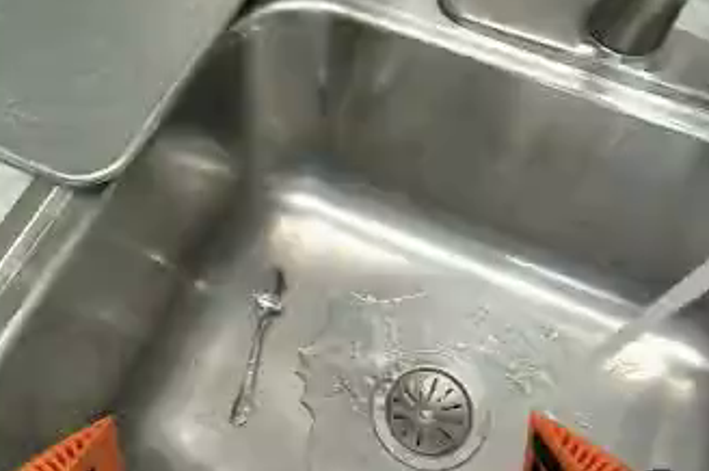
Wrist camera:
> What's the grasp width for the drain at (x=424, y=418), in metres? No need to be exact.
Maybe 0.10 m.
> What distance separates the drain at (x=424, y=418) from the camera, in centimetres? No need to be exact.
Depth: 50 cm.
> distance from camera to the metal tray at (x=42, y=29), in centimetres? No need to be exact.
Depth: 37 cm.
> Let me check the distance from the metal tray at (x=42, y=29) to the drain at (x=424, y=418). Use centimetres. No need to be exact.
About 45 cm, straight-line.
